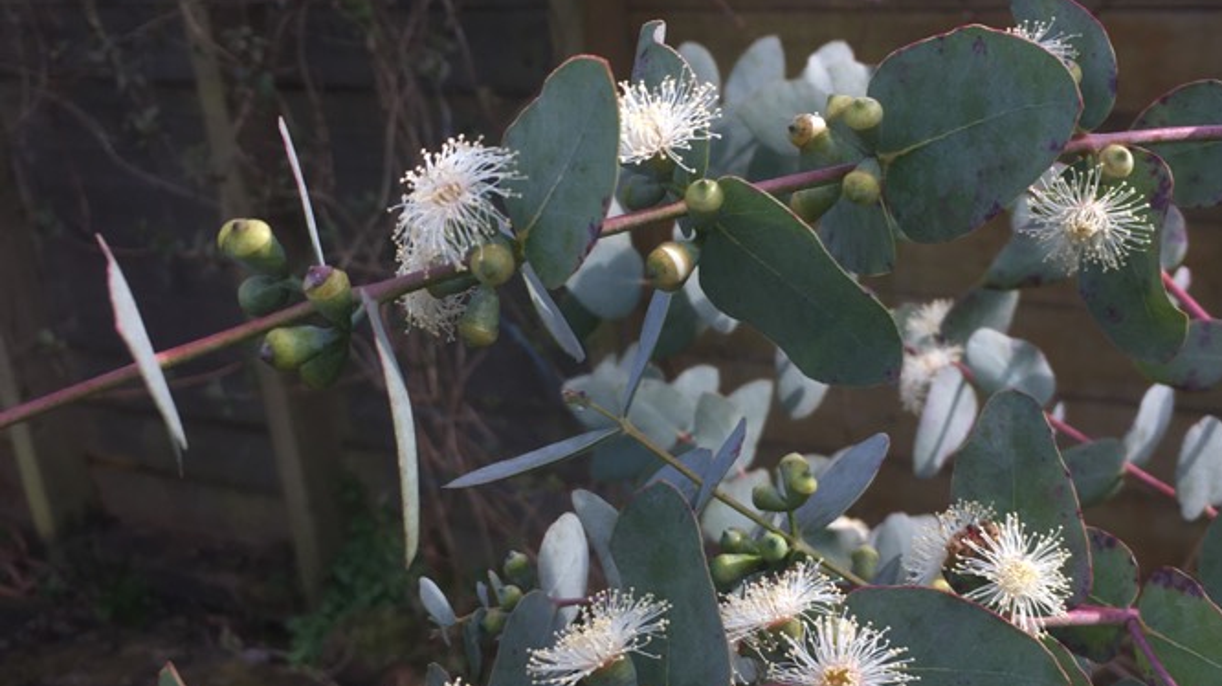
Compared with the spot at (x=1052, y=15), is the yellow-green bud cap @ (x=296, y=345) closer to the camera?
Yes

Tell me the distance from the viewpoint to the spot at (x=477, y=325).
Around 256mm

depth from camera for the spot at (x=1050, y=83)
Around 250mm

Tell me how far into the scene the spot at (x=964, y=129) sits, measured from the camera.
Around 262mm

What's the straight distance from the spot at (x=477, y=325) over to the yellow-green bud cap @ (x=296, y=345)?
Around 22mm

